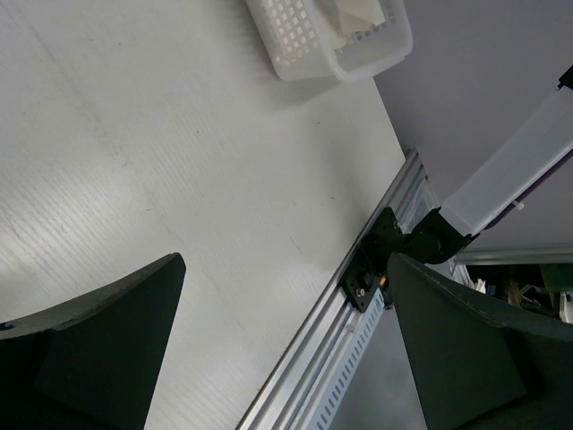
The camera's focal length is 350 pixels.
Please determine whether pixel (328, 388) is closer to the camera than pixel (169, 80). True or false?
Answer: False.
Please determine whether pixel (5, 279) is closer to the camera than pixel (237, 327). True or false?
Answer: True.
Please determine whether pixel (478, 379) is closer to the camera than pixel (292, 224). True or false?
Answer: True.
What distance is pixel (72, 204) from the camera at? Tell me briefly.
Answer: Pixel (72, 204) sits about 10.5 in away.
